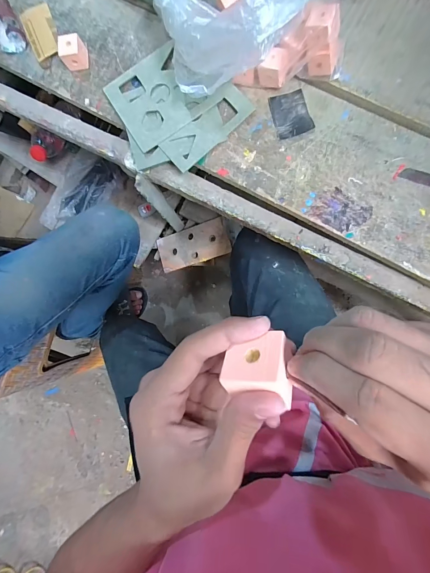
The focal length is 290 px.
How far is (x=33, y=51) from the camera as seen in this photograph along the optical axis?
46.6 centimetres

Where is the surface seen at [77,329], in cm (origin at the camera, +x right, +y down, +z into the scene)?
(-34.7, 10.8, 74.3)

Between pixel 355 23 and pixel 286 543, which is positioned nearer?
pixel 286 543

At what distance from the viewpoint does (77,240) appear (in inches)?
18.09

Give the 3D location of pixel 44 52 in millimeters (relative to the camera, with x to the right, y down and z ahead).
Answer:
(-269, -368, 462)

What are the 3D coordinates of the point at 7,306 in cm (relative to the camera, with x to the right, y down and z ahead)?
(-32.0, 3.1, 45.4)

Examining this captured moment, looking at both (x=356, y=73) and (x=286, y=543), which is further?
(x=356, y=73)

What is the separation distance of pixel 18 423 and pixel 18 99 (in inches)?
45.23

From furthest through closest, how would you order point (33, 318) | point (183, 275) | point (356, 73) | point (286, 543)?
point (183, 275) → point (33, 318) → point (356, 73) → point (286, 543)

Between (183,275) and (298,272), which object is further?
(183,275)

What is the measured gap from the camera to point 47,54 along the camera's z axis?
0.46 meters

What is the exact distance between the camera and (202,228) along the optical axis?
738 mm

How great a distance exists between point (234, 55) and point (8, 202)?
40.54 inches

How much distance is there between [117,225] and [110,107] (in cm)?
17.7

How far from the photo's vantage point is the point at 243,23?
0.934 ft

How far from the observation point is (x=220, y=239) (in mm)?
716

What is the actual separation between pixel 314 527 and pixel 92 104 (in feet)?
1.90

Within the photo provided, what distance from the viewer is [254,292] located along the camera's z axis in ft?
1.74

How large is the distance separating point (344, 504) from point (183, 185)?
422mm

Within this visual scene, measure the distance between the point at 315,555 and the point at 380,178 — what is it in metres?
0.41

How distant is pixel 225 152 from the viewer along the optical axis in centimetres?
42.5

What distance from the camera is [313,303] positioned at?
1.583ft

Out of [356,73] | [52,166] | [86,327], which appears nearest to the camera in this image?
[356,73]
